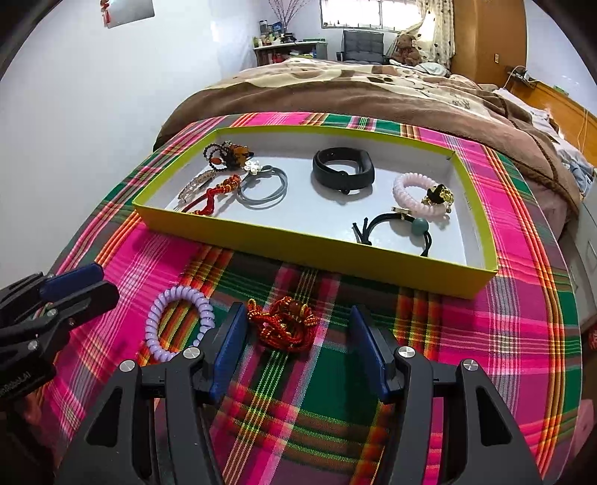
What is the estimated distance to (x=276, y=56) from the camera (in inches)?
75.56

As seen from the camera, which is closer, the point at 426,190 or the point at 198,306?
the point at 198,306

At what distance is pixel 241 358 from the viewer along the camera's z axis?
114mm

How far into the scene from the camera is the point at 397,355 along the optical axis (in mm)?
74

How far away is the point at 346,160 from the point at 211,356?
8.43 inches

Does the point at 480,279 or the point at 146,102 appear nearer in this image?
the point at 480,279

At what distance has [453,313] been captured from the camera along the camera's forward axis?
4.52 inches

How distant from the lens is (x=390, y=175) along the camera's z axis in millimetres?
201

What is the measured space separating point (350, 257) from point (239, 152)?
167 mm

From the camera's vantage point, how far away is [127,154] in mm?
1062

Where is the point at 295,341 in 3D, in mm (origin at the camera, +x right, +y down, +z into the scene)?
(-1, 46, 110)

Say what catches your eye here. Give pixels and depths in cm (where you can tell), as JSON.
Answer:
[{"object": "pink spiral tie", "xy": [417, 196]}, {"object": "plaid cloth", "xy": [485, 335], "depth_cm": 10.1}, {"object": "lilac spiral hair tie", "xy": [179, 323]}, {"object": "black band", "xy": [342, 172]}, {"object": "yellow-rimmed tray", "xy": [317, 256], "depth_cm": 13.3}, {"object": "red beaded knot ornament", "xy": [284, 323], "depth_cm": 11.7}]

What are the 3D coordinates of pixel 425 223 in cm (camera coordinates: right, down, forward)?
(9.2, -1.9, 14.5)

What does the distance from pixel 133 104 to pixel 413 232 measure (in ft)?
5.374

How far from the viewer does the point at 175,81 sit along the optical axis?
3.867 feet

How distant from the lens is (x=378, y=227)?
0.161 meters

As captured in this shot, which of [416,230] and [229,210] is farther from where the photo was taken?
[229,210]

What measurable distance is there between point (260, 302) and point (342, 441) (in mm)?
94
